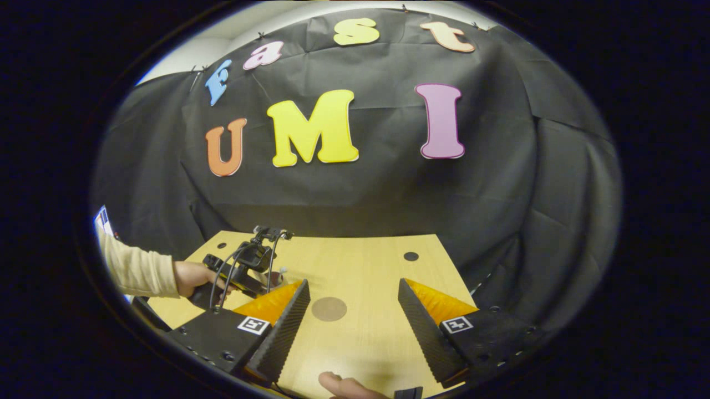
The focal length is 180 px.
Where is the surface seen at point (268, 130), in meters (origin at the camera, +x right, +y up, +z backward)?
(-0.352, 0.415, -0.634)

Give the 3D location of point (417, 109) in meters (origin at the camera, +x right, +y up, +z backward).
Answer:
(0.232, 0.432, -0.512)

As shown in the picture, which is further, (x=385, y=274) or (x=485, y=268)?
(x=485, y=268)

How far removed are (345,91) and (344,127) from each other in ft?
0.557

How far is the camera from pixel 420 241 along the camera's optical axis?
0.710 meters

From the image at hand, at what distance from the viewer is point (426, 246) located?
2.196 feet

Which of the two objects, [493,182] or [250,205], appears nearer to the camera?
[493,182]

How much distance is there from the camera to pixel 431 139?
0.555m

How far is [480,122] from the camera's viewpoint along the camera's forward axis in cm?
48.4

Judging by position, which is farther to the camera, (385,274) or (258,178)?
(258,178)

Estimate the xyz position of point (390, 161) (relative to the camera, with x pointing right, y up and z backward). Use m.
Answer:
(0.137, 0.224, -0.614)

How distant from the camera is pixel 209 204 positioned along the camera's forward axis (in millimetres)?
826

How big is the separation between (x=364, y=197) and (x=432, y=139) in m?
0.357

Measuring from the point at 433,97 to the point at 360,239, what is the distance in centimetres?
70.9

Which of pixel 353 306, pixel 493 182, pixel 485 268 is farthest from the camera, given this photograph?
pixel 485 268

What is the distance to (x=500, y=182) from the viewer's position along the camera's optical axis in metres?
0.575

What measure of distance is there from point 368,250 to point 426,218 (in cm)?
27.6

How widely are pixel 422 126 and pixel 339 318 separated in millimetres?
727

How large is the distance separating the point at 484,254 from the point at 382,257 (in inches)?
22.60

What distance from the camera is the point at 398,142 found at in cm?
57.9

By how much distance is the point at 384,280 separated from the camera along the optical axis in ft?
1.719

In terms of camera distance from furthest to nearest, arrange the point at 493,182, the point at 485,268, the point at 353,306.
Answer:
the point at 485,268 → the point at 493,182 → the point at 353,306

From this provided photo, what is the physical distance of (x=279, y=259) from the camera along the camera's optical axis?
0.665 meters
